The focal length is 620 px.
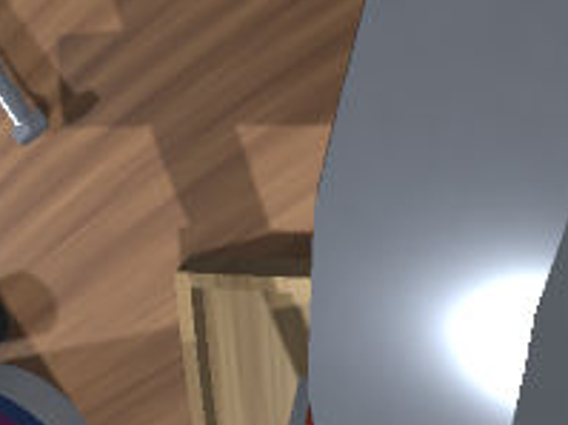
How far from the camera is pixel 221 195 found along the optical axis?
153mm

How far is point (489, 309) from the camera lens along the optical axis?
0.032 feet

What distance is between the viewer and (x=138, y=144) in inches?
6.02

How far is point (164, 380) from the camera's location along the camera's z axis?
0.171 m

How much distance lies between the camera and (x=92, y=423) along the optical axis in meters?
0.180

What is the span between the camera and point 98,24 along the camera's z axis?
5.77 inches

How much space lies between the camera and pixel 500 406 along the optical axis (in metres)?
0.010
